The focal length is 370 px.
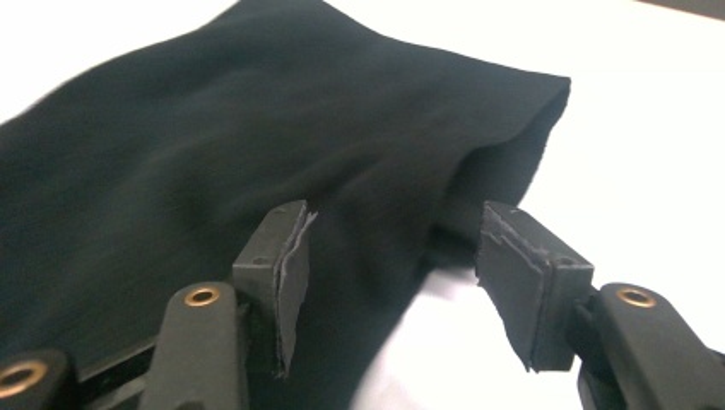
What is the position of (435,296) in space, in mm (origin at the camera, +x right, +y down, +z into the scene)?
(24, 29, 120)

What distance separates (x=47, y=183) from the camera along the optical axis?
148mm

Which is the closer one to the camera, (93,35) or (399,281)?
(399,281)

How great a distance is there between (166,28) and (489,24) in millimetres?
222

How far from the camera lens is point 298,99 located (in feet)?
0.618

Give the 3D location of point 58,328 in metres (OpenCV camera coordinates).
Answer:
(-0.083, 0.034, 0.101)

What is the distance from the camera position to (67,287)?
4.36 inches

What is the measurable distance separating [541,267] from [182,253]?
10.8cm

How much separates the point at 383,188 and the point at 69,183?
0.419ft

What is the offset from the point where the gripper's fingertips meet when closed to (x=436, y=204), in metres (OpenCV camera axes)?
(0.018, -0.009, 0.022)

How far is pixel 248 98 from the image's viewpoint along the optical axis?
187mm

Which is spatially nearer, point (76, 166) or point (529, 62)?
point (76, 166)

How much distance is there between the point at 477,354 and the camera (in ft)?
0.400

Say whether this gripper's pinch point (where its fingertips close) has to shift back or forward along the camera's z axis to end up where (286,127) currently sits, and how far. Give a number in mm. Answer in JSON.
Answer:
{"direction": "forward", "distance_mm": 64}

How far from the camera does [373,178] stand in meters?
0.149

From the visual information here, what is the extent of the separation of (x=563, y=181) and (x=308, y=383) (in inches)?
5.71

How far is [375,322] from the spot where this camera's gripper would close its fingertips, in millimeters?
27

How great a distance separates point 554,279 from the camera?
6.7cm

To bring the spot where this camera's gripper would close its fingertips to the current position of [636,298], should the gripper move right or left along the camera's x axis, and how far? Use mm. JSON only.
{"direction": "right", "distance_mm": 39}

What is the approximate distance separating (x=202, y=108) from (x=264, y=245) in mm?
131

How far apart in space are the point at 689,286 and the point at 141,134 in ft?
0.790

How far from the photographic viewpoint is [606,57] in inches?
9.80

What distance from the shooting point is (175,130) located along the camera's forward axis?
0.173 meters

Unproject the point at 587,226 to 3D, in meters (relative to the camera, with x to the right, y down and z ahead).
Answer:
(0.097, 0.009, 0.158)

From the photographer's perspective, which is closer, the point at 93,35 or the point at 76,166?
the point at 76,166

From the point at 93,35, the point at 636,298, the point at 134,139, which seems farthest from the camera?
the point at 93,35

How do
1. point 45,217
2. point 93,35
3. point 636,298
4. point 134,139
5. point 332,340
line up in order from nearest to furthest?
point 636,298 → point 332,340 → point 45,217 → point 134,139 → point 93,35
